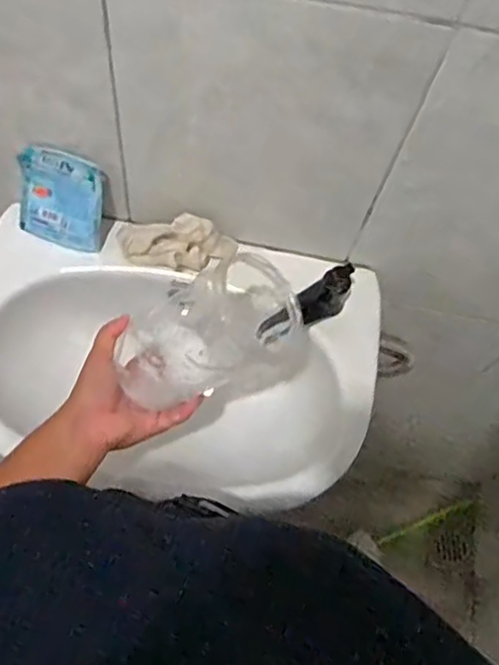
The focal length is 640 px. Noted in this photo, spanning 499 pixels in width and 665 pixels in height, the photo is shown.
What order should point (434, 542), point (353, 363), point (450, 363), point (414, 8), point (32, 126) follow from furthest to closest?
point (434, 542) > point (450, 363) > point (353, 363) > point (32, 126) > point (414, 8)

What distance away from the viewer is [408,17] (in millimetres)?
432

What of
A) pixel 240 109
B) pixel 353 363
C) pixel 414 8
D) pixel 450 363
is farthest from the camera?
pixel 450 363

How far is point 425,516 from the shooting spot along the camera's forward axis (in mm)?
1389

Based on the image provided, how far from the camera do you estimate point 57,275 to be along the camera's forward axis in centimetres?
70.2

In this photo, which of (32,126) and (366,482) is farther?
(366,482)

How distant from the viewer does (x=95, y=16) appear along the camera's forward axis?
1.539 feet

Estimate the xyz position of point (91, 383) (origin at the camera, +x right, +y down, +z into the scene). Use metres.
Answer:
(-0.138, 0.044, 0.561)

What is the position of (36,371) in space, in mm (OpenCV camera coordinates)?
(-235, 43, 701)

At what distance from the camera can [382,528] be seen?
1.404 metres

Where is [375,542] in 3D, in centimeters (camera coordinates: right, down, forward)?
(26.5, 44.2, 140.5)

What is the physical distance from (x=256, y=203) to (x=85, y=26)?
241mm

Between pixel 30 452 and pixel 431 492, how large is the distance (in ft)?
3.449

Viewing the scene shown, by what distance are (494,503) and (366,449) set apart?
0.265 metres

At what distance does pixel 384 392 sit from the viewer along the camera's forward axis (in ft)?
4.248

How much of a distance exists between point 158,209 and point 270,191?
0.127 m

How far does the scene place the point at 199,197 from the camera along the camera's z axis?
25.76 inches

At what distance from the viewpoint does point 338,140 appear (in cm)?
54.8

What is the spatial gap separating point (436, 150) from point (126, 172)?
0.962ft

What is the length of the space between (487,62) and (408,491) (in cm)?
108.0

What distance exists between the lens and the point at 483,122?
19.72 inches

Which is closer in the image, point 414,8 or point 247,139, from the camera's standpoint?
point 414,8

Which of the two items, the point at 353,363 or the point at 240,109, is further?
the point at 353,363
